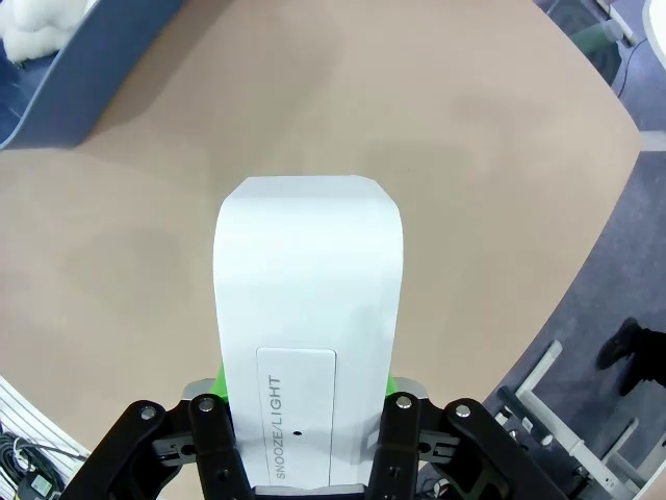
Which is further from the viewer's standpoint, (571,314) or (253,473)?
(571,314)

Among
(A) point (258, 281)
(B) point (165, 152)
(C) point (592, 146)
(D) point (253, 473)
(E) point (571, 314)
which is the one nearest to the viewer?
(A) point (258, 281)

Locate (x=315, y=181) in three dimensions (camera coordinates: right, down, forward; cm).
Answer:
(-0.5, -2.1, 10.3)

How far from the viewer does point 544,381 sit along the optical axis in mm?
1334

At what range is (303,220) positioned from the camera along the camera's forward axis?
86mm

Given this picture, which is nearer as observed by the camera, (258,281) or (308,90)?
(258,281)

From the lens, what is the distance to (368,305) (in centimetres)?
8.9

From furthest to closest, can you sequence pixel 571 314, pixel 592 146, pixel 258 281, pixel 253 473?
pixel 571 314
pixel 592 146
pixel 253 473
pixel 258 281

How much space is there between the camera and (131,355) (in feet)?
0.912

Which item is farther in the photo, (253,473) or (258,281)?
(253,473)

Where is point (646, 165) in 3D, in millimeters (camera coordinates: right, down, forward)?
(1388, -409, 1211)

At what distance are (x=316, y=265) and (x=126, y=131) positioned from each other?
0.244 m

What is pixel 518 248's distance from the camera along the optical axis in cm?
29.1

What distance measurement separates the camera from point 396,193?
0.274 metres

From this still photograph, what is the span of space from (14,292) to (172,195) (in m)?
0.194

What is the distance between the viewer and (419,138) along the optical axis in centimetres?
26.7

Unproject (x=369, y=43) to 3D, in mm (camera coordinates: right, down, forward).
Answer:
(27, -161, 251)

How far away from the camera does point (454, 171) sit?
0.900 ft

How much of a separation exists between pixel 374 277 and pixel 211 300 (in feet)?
0.709

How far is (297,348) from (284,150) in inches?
7.77

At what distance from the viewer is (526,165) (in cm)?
27.9

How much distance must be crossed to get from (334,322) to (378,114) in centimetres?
21.2

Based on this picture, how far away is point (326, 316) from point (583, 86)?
1.131ft
